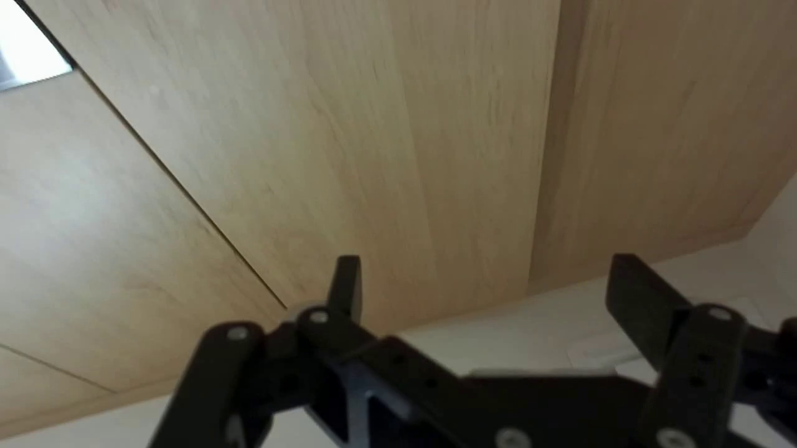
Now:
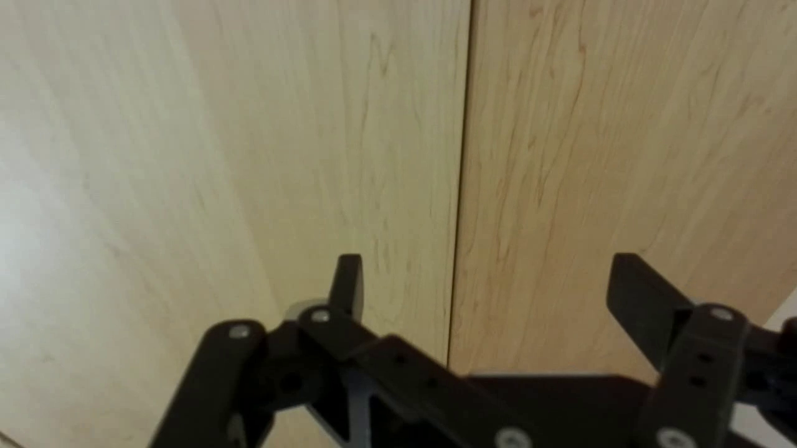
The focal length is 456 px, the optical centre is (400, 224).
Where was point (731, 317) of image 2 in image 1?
on the gripper
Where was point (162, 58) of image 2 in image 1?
out of view
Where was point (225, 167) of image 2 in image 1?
[391, 36]
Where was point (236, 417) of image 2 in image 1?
on the gripper
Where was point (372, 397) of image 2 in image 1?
on the gripper
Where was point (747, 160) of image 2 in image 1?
out of view
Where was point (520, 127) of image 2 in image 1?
out of view
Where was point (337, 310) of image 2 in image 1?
on the gripper
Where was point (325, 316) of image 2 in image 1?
on the gripper
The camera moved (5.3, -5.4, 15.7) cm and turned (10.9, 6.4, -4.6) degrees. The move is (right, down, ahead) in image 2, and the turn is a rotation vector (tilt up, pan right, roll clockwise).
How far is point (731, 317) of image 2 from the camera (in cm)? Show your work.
In image 1: it moves with the camera, so can't triangulate
Estimated depth ≈ 11.4 cm
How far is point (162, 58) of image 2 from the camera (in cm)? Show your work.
In image 1: out of view, so can't triangulate
Estimated depth ≈ 20.7 cm
